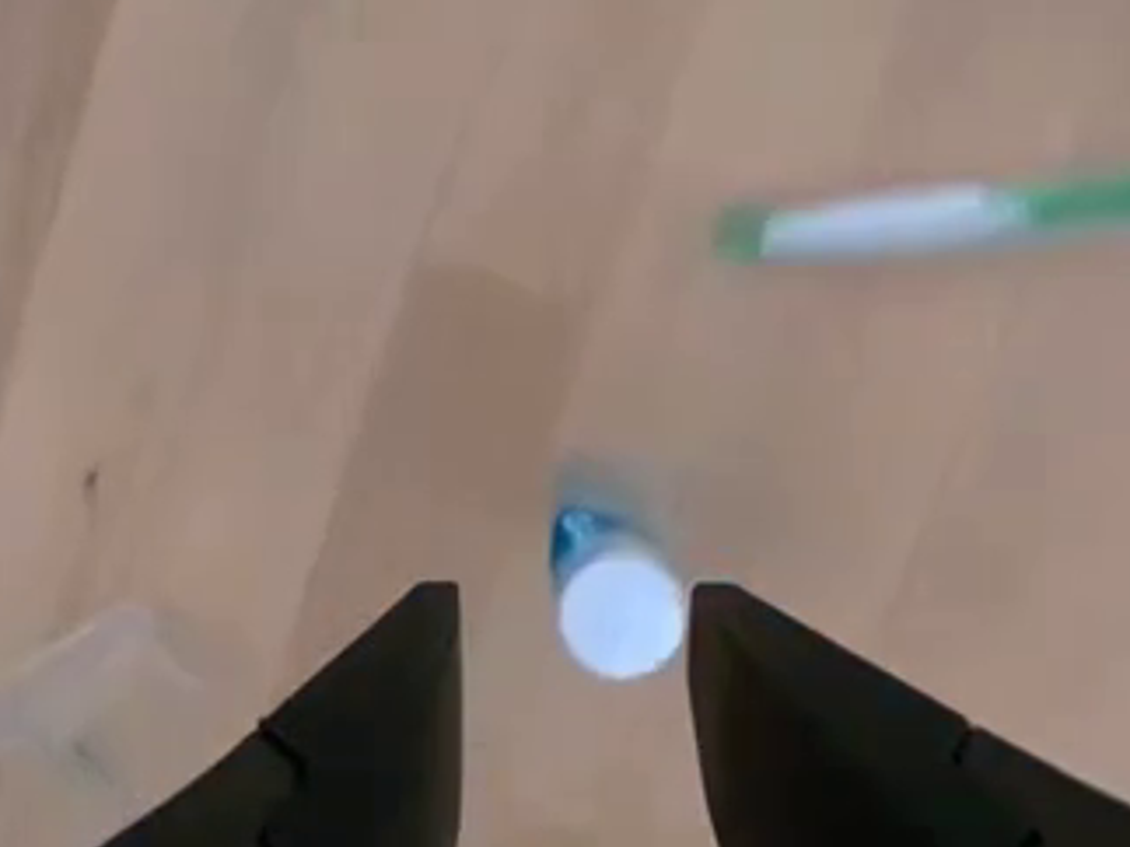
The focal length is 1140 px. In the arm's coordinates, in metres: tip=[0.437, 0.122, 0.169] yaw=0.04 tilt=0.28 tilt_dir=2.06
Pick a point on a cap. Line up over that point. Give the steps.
Cap: pixel (617, 607)
Spot straight below the gripper: (613, 439)
Gap right in the picture ≈ 0.002 m
Gap up in the picture ≈ -0.021 m
Picture right, in the arm's axes = (cos(yaw), sin(yaw)) = (cos(0.04), sin(0.04)) = (0.999, 0.040)
Picture up, in the arm's axes = (-sin(yaw), cos(yaw)) = (-0.040, 0.999)
Move = gap right × picture right + gap up × picture up = 0.002 × (0.999, 0.040) + (-0.021) × (-0.040, 0.999) = (0.003, -0.021) m
Target = tip + move = (0.437, 0.122) + (0.003, -0.021) = (0.440, 0.101) m
Length of the move = √(0.003² + (-0.021)²) = 0.021 m
Lined up already (within 0.02 m)? 0.021 ≥ 0.02, so no
